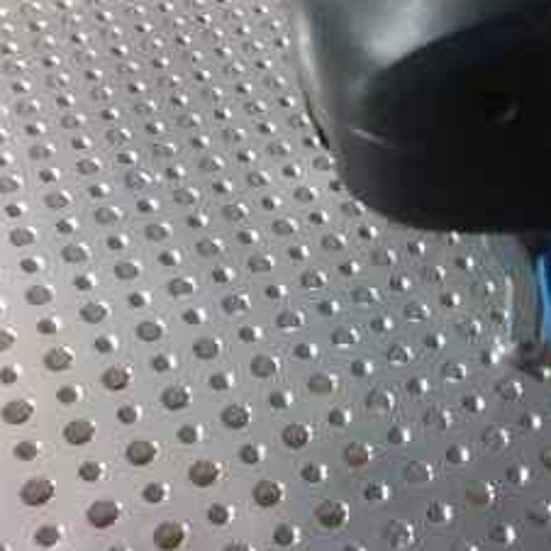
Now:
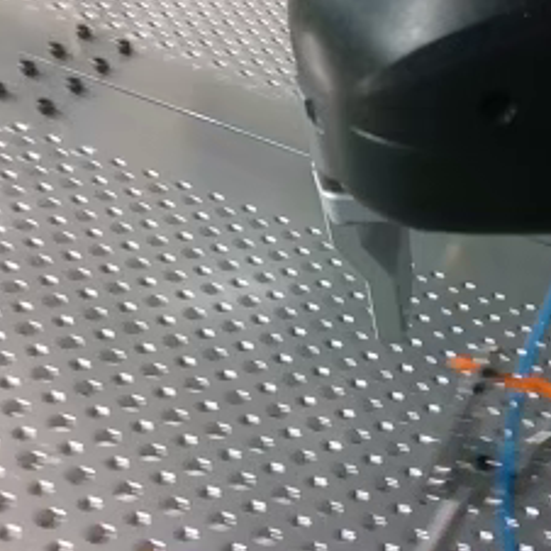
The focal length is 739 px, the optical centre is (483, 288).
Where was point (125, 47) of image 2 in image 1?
out of view
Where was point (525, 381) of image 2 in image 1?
out of view
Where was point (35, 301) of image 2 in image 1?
[132, 45]
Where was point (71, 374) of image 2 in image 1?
[171, 108]
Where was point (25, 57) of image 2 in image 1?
out of view
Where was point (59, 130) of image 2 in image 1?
out of view
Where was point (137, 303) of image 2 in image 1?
[234, 49]
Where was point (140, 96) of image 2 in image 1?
out of view
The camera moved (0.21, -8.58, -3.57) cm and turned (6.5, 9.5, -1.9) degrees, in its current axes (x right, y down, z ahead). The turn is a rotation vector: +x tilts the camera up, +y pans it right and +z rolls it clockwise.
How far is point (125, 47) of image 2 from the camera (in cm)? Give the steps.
Same point in image 1: out of view, so can't triangulate
Estimated depth ~ 51.8 cm
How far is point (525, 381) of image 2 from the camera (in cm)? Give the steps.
Same point in image 1: out of view, so can't triangulate
Estimated depth ~ 40.1 cm
